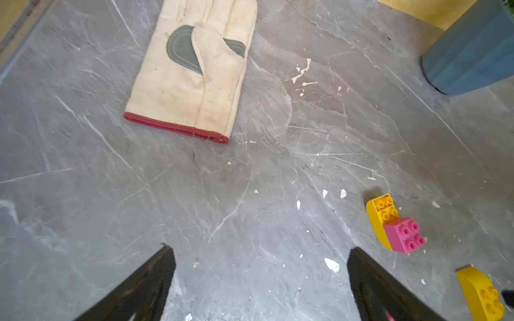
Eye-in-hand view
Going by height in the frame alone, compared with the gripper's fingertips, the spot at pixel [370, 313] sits lower.
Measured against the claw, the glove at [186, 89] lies left.
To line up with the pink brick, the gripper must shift right.
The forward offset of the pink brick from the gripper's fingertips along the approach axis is 9.4 cm.
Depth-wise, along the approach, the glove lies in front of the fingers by 18.8 cm.
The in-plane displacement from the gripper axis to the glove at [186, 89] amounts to 9.6 cm to the left and 5.3 cm up.
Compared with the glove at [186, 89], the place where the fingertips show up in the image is lower.
